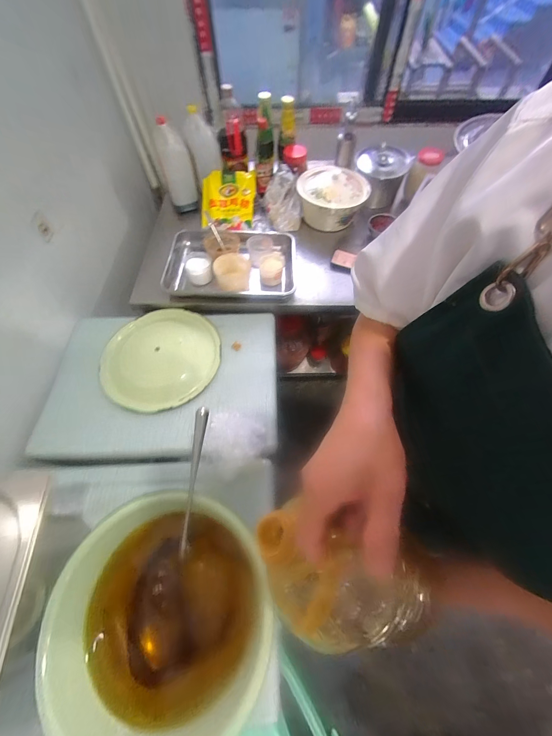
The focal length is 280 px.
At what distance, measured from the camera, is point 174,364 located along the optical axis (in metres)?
0.72

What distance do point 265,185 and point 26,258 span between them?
761mm

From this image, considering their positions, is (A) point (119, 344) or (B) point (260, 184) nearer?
(A) point (119, 344)

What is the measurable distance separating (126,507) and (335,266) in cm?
81.4

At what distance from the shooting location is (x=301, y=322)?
3.601 feet

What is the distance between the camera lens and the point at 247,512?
0.60 m

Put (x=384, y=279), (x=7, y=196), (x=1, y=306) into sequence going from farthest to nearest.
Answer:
(x=7, y=196) → (x=1, y=306) → (x=384, y=279)

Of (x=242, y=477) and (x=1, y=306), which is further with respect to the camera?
(x=1, y=306)

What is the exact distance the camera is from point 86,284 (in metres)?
0.86

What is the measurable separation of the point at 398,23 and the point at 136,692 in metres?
1.87

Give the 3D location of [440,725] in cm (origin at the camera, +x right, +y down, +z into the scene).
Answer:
(50.9, 111.0, 87.2)

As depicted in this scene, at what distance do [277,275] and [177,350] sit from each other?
34.6 centimetres

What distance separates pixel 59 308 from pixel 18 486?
1.635ft

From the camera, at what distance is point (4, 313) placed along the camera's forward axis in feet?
2.37

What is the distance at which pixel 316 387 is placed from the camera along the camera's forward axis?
147.7cm

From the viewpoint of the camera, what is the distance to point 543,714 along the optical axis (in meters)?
0.88

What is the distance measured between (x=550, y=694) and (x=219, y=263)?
168.2 cm

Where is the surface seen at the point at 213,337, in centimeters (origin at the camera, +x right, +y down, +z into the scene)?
(-17.0, -8.3, 76.4)

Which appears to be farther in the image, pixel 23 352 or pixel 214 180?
pixel 214 180

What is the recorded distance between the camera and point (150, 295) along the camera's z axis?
2.621ft

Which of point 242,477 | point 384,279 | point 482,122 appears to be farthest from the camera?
point 482,122

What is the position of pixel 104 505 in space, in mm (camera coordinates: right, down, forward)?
(-358, 287, 587)

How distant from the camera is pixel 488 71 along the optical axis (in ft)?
4.10
